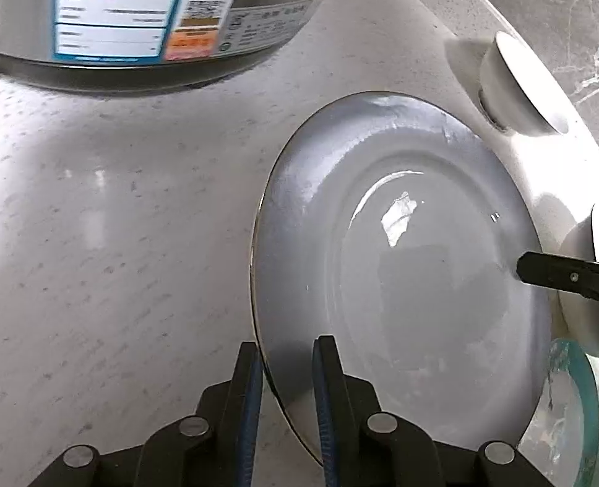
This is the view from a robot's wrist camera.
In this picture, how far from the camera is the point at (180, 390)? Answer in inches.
6.1 in

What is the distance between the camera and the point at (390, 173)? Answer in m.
0.163 m

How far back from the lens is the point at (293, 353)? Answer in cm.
11.8 cm

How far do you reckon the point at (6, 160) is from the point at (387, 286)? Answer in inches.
7.5 in

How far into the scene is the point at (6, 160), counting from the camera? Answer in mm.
144 mm

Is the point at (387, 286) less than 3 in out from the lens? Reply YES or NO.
NO

